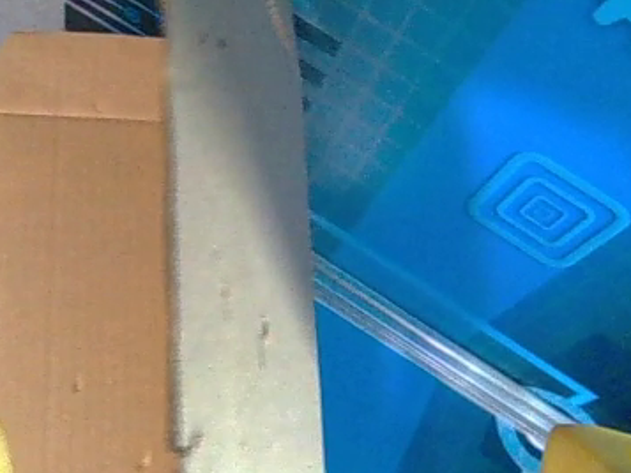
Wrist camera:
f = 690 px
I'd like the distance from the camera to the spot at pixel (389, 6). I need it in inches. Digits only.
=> 21.9
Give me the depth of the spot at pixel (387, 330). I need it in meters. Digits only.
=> 0.857
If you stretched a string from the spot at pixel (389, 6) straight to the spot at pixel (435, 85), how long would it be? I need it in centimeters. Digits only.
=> 8.1
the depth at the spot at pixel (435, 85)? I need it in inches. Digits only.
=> 23.5
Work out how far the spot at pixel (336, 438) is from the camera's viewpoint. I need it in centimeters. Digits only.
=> 79.5
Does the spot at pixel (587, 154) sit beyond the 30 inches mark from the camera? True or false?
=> false
